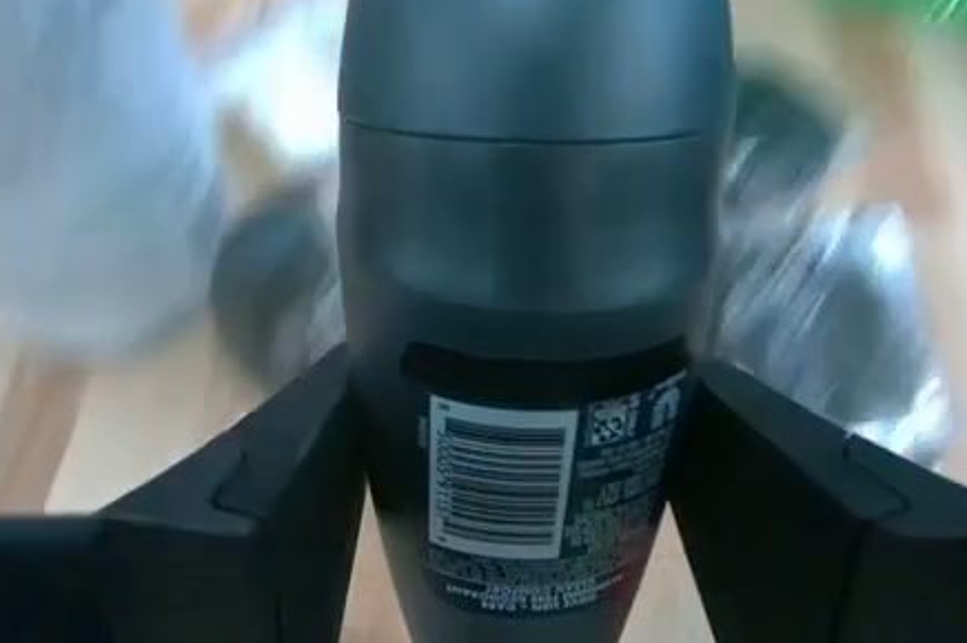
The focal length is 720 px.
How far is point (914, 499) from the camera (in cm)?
6.1
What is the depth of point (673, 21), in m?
0.068
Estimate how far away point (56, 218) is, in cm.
19.6
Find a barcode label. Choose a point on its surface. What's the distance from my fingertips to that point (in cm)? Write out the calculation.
Where the fingertips would meet: pixel (524, 376), depth ≈ 11.0 cm
Barcode label: pixel (500, 451), depth ≈ 7.8 cm
Ahead = object depth - fingertip depth = 7.8 - 11.0 = -3.2 cm
Right of the fingertips ≈ -0.5 cm
Down from the fingertips ≈ 0.3 cm
Total distance = sqrt(ahead^2 + right^2 + down^2) = sqrt((-3.2)^2 + (-0.5)^2 + 0.3^2) = 3.3 cm
